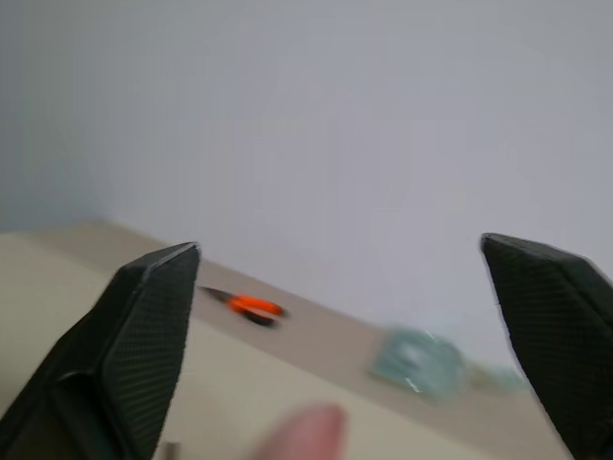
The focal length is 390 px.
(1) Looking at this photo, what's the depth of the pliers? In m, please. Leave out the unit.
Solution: 0.655
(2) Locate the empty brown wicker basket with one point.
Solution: not in this picture
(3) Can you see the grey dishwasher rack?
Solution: no
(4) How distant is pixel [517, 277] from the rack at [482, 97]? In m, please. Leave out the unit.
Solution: not in the image
